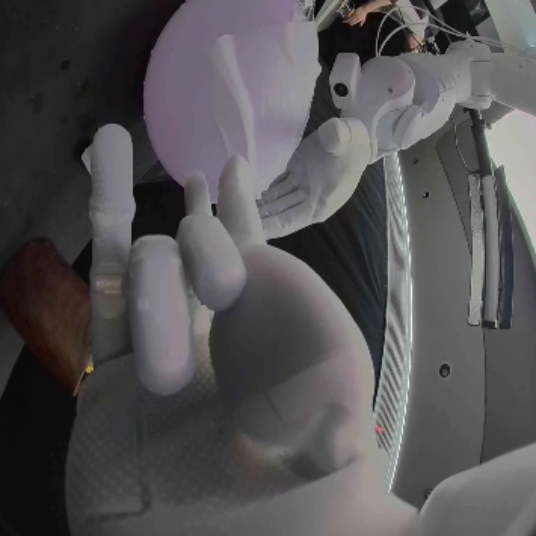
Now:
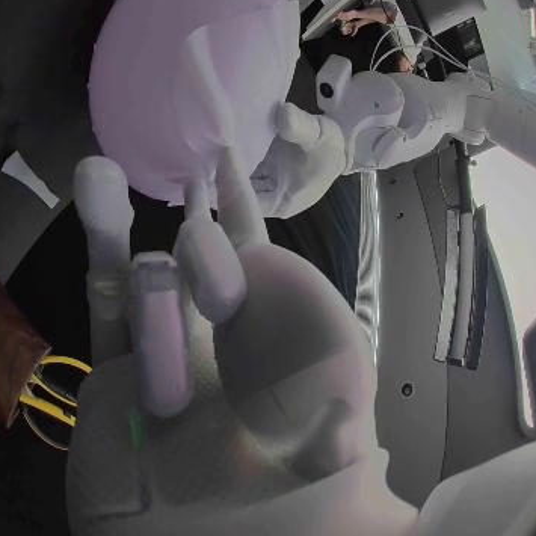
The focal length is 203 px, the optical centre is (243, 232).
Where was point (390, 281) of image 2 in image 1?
[420, 259]
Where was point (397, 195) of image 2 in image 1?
[421, 173]
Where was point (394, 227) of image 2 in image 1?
[421, 205]
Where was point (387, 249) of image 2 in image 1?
[415, 228]
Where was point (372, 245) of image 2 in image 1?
[399, 225]
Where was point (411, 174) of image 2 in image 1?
[433, 151]
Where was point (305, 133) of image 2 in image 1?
moved
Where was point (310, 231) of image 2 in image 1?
[337, 218]
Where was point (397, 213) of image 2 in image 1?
[424, 193]
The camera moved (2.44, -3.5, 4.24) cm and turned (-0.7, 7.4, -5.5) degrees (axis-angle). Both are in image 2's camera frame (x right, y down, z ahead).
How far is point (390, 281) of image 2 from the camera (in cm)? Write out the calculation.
Match in image 1: (420, 259)
Lens distortion: too large to triangulate
Estimated depth ≈ 140.8 cm
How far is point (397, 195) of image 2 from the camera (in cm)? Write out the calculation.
Match in image 1: (421, 173)
Lens distortion: too large to triangulate
Estimated depth ≈ 186.1 cm
